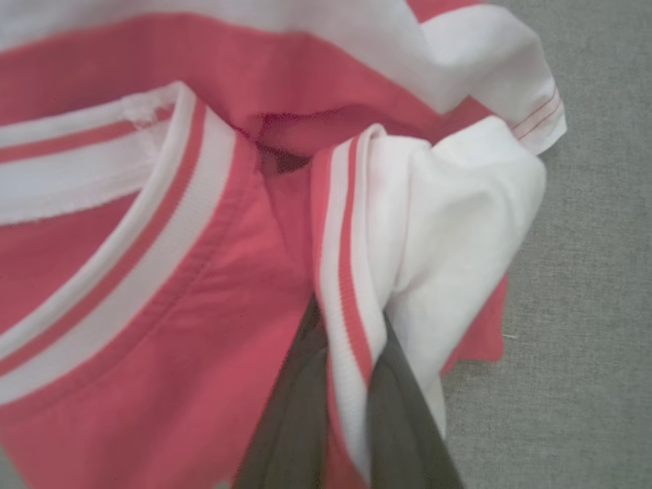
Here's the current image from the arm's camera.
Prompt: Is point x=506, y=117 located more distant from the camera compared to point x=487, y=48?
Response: yes

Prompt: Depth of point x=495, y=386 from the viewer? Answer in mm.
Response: 133 millimeters

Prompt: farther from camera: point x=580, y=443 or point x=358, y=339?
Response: point x=580, y=443

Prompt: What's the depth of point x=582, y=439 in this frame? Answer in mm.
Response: 129 millimeters

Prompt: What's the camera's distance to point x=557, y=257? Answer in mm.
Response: 138 millimeters

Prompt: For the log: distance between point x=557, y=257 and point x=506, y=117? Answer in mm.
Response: 64 millimeters

